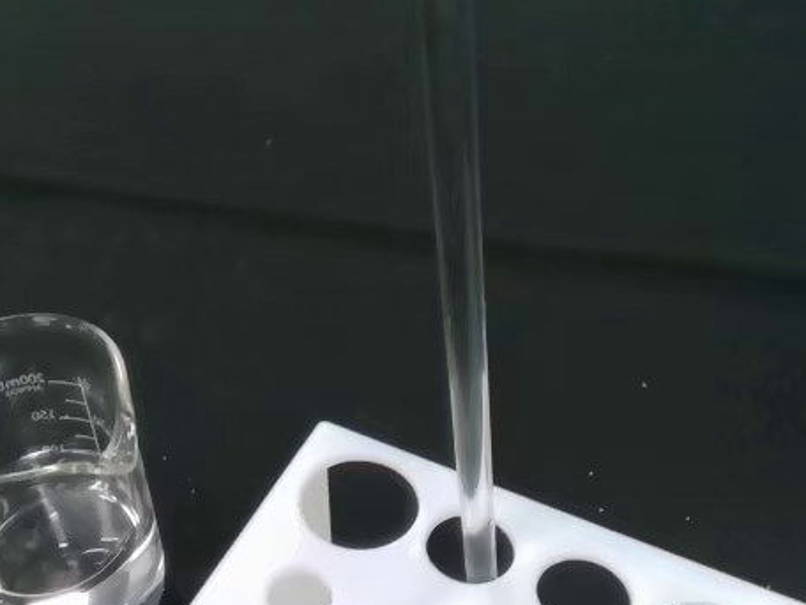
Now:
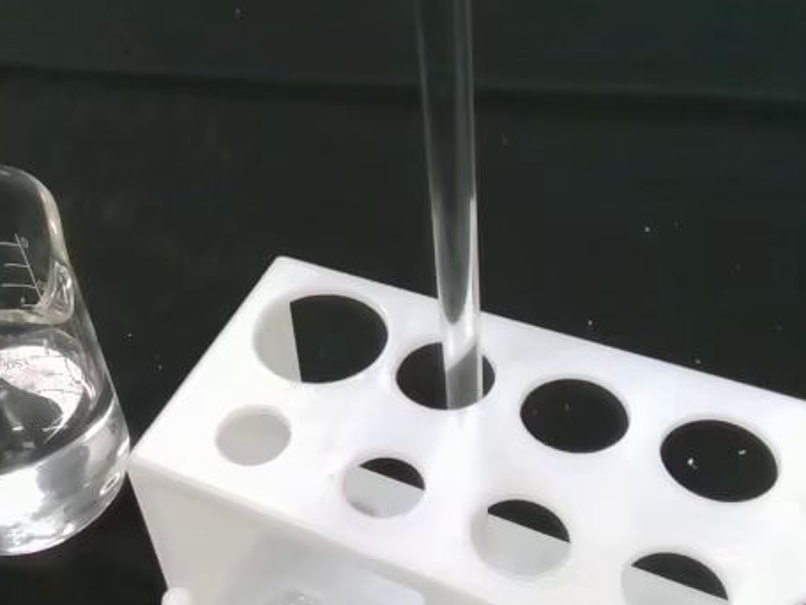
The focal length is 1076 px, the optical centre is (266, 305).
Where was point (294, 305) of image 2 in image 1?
[331, 469]
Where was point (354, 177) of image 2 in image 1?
[375, 315]
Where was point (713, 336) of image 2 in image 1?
[702, 496]
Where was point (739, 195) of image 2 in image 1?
[729, 359]
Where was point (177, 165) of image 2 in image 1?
[211, 291]
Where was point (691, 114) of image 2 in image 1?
[687, 275]
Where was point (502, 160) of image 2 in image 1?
[513, 308]
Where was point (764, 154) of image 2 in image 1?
[753, 320]
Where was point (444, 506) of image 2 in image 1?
out of view
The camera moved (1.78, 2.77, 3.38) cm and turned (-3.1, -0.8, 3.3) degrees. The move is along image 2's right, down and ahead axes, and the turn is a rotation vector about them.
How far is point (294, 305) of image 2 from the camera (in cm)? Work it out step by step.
Same point in image 1: (331, 469)
Lens distortion: small
Without the rotation = (331, 469) rotated by (3.1, 0.8, -3.3) degrees = (353, 406)
Shift in y = 406 − 305 = 101 px
Pixels from centre = 406 − 305 = 101 px
Depth = (focal length × move down − pixels from centre × move ahead) / shift = (1076 × 2.77 − 101 × 3.38) / 101 = (2980.52 − 341.38) / 101 = 2639.14 / 101 = 26.1 cm
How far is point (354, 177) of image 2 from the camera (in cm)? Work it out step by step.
Same point in image 1: (375, 315)
Lens distortion: small
Without the rotation = (375, 315) rotated by (3.1, 0.8, -3.3) degrees = (389, 250)
Shift in y = 250 − 177 = 73 px
Pixels from centre = 250 − 305 = -55 px
Depth = (focal length × move down − pixels from centre × move ahead) / shift = (1076 × 2.77 − (-55) × 3.38) / 73 = (2980.52 − (-185.9)) / 73 = 3166.42 / 73 = 43.4 cm
